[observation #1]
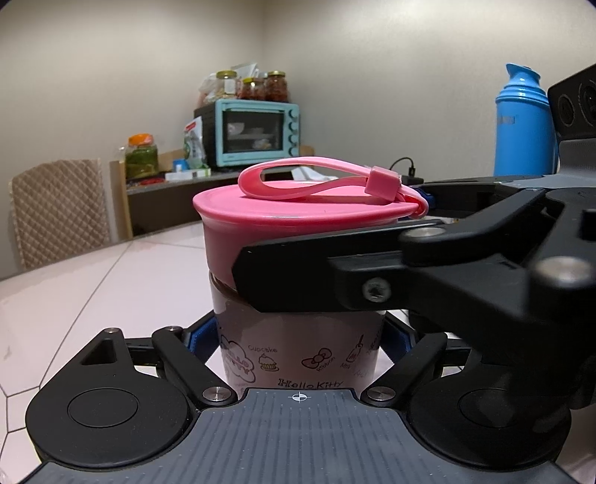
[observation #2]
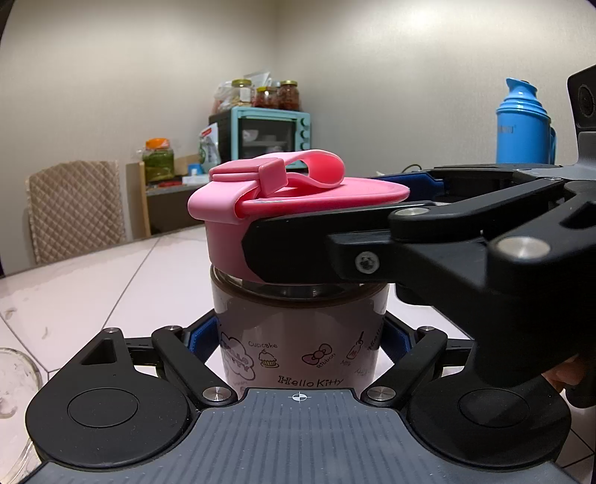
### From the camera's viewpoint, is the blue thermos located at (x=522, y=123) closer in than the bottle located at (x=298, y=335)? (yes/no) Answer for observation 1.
no

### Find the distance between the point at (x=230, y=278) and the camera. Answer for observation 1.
9.2 cm.

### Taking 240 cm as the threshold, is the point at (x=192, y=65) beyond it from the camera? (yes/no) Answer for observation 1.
no

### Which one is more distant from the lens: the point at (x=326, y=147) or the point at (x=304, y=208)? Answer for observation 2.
The point at (x=326, y=147), I'd say.

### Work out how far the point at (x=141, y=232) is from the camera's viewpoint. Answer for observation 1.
98.8 cm or so.

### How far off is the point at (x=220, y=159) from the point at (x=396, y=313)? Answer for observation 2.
Around 106.0 cm.

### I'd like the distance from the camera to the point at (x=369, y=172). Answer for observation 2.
It's roughly 116.0 cm from the lens.

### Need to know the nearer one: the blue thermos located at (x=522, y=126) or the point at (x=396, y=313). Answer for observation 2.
The closer one is the point at (x=396, y=313).

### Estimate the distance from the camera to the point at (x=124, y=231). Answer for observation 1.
Looks like 89.4 cm.

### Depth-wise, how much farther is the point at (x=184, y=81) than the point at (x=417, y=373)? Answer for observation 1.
101.7 cm behind.

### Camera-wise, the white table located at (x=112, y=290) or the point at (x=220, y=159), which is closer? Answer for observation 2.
The white table located at (x=112, y=290) is closest.

